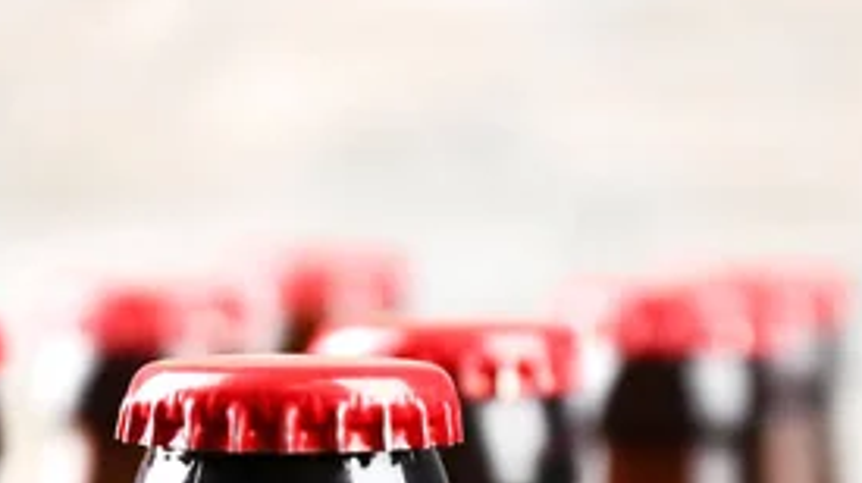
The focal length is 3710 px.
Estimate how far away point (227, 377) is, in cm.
34.8
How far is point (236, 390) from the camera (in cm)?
34.7
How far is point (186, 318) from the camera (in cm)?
47.9
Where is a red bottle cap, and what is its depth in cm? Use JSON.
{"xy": [289, 406], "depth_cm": 34.7}
